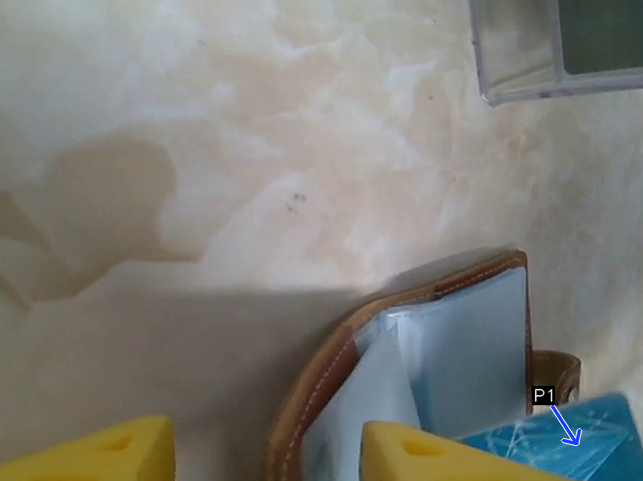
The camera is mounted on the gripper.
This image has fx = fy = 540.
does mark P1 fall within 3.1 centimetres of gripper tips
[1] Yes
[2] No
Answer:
[2]
